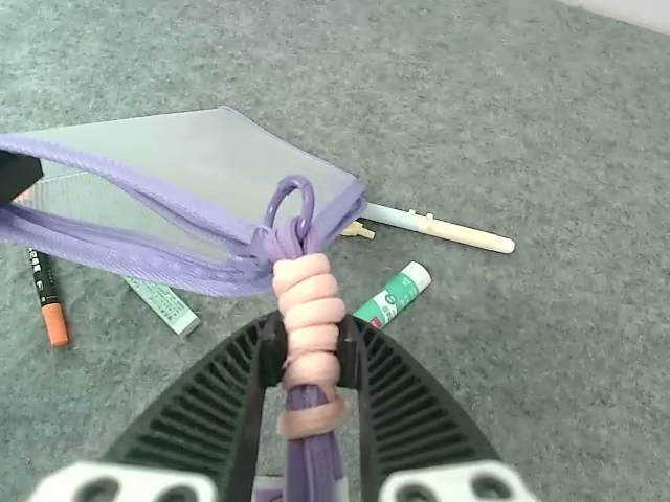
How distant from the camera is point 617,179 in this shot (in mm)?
393

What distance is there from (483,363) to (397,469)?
10.20 inches

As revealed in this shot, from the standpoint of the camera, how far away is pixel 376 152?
372 mm

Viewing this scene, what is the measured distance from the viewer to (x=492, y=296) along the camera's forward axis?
0.340 metres

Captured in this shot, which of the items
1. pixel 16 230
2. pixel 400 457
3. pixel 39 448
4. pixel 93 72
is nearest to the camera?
pixel 400 457

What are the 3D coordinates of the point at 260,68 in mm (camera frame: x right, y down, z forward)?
(-69, -150, 387)

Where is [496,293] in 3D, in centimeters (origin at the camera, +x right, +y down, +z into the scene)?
(11.0, 3.0, 34.2)

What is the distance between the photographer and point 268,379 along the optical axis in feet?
0.377

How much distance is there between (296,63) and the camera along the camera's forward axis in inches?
15.48

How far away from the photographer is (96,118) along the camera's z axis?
0.351 metres

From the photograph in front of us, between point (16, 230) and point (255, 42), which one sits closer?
point (16, 230)

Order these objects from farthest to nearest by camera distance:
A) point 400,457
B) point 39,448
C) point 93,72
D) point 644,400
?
1. point 93,72
2. point 644,400
3. point 39,448
4. point 400,457

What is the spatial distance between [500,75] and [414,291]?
224 mm

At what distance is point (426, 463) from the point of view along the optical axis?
0.081m

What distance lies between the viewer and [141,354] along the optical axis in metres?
0.297

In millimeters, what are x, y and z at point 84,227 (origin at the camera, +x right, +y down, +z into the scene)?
(-91, -8, 165)

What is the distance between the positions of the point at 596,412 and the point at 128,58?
1.420 feet

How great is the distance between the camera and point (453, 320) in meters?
0.330

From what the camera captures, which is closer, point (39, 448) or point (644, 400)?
point (39, 448)

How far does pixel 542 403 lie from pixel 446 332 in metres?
0.078

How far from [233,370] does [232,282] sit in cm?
5.4

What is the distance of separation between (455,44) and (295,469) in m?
0.404

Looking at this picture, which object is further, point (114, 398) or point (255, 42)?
point (255, 42)
